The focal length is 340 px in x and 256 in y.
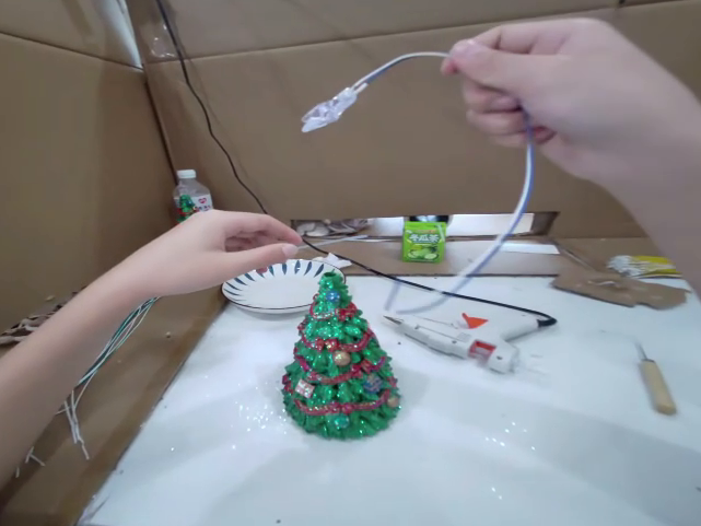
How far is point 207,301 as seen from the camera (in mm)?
468

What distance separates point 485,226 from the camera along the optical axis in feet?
2.421

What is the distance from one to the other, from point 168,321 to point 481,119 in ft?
1.416

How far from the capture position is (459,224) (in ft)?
2.392

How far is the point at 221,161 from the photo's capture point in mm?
606

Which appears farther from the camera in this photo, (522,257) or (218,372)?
(522,257)

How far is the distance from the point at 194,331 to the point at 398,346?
0.244 m

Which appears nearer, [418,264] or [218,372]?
[218,372]

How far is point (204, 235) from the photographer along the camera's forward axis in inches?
8.23

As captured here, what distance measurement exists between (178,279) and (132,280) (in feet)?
0.085

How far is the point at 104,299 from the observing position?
0.591ft

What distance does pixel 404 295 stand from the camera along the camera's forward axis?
1.620ft

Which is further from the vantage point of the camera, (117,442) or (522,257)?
(522,257)

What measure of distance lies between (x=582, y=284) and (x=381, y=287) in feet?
0.862

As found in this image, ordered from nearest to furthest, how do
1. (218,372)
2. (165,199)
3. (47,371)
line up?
(47,371)
(218,372)
(165,199)

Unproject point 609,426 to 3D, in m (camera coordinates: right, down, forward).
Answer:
(0.191, 0.163, 0.303)

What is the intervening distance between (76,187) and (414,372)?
1.708ft

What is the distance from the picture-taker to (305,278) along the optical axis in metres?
0.554

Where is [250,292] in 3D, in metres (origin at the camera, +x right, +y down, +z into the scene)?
(-0.149, 0.058, 0.497)

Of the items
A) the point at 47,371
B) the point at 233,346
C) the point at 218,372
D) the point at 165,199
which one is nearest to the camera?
the point at 47,371

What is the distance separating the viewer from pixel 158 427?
279 mm

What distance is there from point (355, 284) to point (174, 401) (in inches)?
12.18

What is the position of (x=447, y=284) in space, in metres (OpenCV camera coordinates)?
(0.135, 0.040, 0.530)
